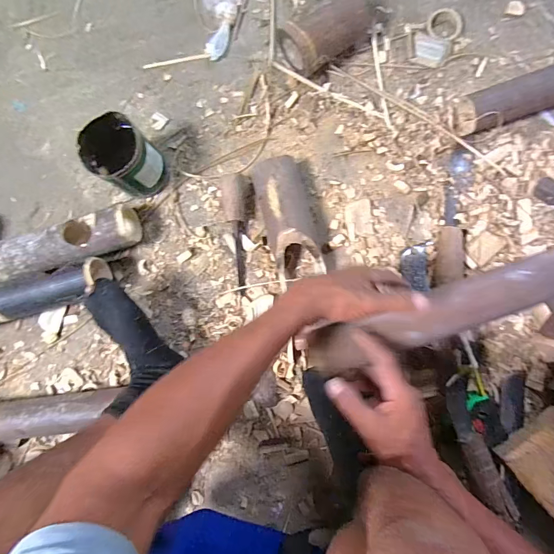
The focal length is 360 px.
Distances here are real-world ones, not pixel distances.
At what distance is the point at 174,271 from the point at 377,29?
55.2 centimetres

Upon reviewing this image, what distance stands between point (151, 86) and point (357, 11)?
38.1cm

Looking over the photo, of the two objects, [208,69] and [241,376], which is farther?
[208,69]

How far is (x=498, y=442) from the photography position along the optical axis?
522 mm

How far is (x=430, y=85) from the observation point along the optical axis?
614mm

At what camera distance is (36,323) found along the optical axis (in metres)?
0.67

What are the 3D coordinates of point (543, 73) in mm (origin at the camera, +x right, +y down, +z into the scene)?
(395, -301, 534)

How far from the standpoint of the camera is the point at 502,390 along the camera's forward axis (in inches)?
21.88

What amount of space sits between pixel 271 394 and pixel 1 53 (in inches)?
32.70

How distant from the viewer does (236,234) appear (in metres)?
0.62

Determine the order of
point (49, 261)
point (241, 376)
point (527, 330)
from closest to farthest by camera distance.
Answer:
point (241, 376), point (527, 330), point (49, 261)

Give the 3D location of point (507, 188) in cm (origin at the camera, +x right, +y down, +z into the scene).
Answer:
(37.1, -14.2, 58.0)

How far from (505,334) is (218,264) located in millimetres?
483

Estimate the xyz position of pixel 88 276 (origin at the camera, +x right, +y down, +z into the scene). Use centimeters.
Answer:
(-29.8, -0.1, 57.0)

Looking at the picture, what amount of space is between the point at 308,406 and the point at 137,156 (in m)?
0.48

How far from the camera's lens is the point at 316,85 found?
0.62 m

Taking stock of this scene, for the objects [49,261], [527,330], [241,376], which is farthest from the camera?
[49,261]

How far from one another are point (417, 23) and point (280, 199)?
38.9cm

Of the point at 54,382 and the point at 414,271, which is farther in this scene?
the point at 54,382

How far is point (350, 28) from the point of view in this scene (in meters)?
0.58

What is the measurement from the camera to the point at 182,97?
2.175ft

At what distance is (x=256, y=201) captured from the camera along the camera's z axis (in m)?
0.62

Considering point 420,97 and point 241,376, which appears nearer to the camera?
point 241,376
